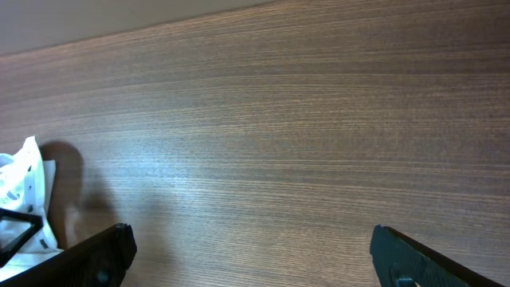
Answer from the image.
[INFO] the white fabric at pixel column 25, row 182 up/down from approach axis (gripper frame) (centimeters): 13.4 down
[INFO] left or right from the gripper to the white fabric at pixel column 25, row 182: left
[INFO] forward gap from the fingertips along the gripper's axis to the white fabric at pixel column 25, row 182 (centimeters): 23.8
